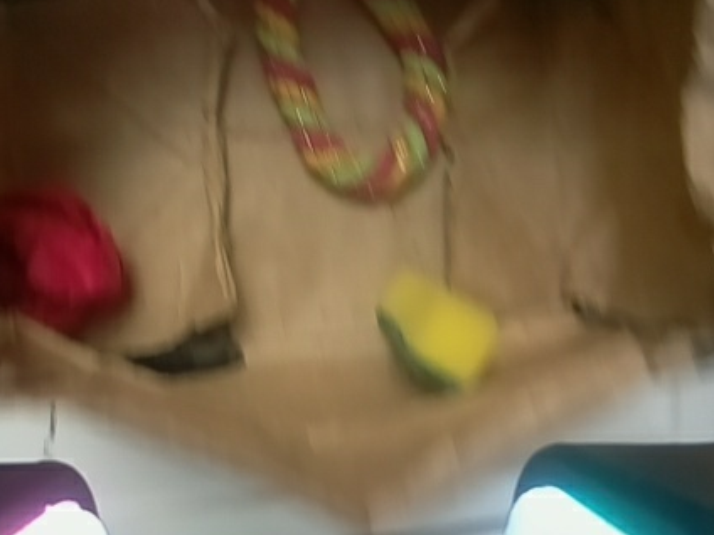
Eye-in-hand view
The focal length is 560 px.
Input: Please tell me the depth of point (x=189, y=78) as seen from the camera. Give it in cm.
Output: It's roughly 23.7 centimeters from the lens.
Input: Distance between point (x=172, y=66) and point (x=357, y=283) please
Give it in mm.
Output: Approximately 123 millimeters.
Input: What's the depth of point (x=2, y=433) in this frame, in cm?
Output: Roughly 23.2 centimeters.
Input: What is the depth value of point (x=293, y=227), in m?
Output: That's 0.241 meters.
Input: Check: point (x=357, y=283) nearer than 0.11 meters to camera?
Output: no
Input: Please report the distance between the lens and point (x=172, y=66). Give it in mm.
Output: 236 millimeters or so.
